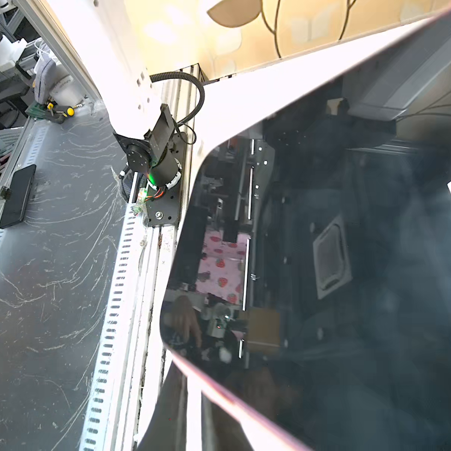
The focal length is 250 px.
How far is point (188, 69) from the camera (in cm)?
60.5
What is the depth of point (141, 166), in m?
0.404
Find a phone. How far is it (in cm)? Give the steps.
Location: (21, 182)
Opposite edges: (9, 226), (26, 166)
Apparent size = sqrt((26 - 9)^2 + (226 - 166)^2) = 62 px
Real size ≈ 16.5 cm
Depth = focal length * real size / apparent size = 250 * 16.5 / 62 = 66.5 cm
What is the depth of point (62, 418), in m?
0.371
